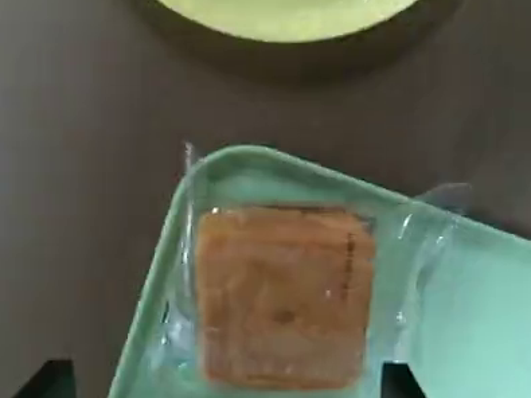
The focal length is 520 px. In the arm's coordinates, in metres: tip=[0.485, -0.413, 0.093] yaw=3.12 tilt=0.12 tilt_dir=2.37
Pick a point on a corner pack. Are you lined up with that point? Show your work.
Corner pack: at (282, 295)
Going straight down, the gripper lands at: (228, 297)
Gap right in the picture ≈ 0.022 m
Gap up in the picture ≈ 0.001 m
Picture right, in the arm's axes = (cos(yaw), sin(yaw)) = (cos(3.12), sin(3.12)) = (-1.000, 0.022)
Picture up, in the arm's axes = (-sin(yaw), cos(yaw)) = (-0.022, -1.000)
Move = gap right * picture right + gap up * picture up = 0.022 * (-1.000, 0.022) + 0.001 * (-0.022, -1.000) = (-0.022, -0.001) m
Target = tip + move = (0.485, -0.413) + (-0.022, -0.001) = (0.463, -0.414) m
Distance to move = sqrt((-0.022)^2 + (-0.001)^2) = 0.022 m
Lined up (within 0.02 m)? 0.022 >= 0.02, so no
